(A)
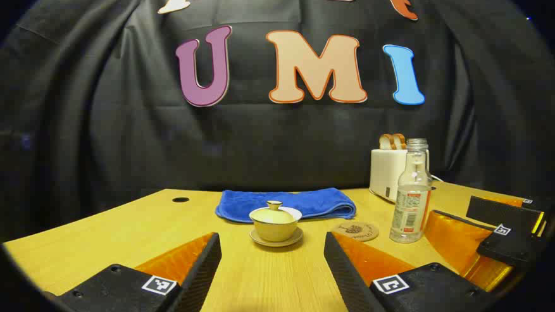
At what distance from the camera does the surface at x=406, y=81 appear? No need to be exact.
roughly 26 in
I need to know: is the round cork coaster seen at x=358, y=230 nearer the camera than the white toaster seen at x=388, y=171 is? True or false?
true
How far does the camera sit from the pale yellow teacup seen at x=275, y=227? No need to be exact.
roughly 11 in
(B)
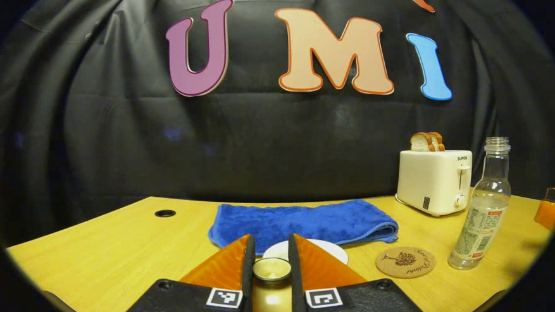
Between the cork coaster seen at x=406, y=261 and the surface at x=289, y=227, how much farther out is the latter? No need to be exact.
roughly 4 in
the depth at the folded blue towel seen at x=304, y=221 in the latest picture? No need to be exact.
roughly 13 in
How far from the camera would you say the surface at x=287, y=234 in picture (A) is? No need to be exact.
roughly 12 in
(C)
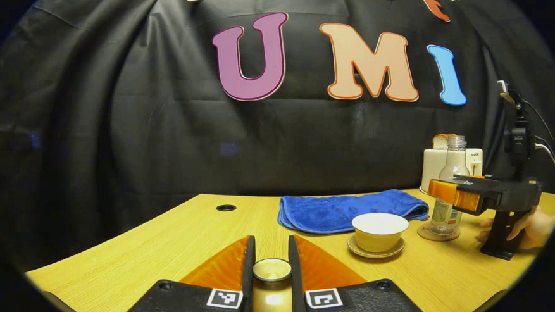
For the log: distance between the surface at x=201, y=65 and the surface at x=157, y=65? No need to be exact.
roughly 7 in
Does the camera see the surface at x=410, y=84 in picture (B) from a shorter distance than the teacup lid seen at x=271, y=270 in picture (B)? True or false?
false
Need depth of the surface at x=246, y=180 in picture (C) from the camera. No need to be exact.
roughly 25 in
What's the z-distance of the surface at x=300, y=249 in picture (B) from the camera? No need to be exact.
roughly 5 in
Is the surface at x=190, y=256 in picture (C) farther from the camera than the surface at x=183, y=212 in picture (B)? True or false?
false
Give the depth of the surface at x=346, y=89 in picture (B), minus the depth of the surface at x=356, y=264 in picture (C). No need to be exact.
11 in
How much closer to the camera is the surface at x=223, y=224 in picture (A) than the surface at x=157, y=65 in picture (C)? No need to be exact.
6 in
